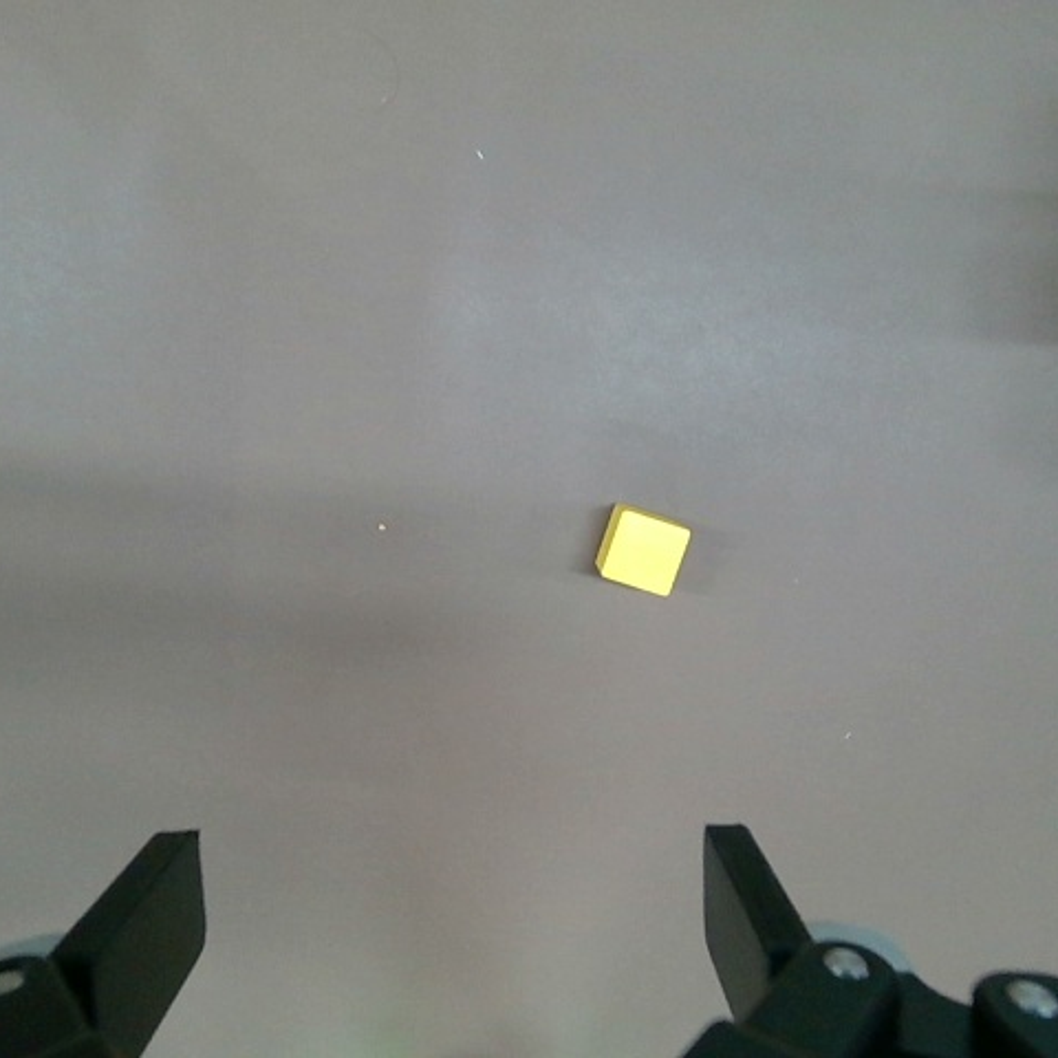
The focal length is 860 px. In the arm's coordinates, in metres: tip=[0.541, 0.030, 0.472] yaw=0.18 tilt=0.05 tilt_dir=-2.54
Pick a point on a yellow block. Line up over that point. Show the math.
Yellow block: pixel (644, 545)
Going straight down, the gripper lands at: (516, 525)
Gap right in the image ≈ 0.090 m
Gap up in the image ≈ -0.009 m
Image right, in the arm's axes = (cos(yaw), sin(yaw)) = (cos(0.18), sin(0.18)) = (0.984, 0.179)
Image up, in the arm's axes = (-sin(yaw), cos(yaw)) = (-0.179, 0.984)
Move = gap right · image right + gap up · image up = 0.090 · (0.984, 0.179) + (-0.009) · (-0.179, 0.984) = (0.090, 0.007) m
Goal = tip + move = (0.541, 0.030) + (0.090, 0.007) = (0.631, 0.037) m
Distance to move = √(0.090² + 0.007²) = 0.090 m
Lined up before moving (within 0.02 m)? 0.090 ≥ 0.02, so no
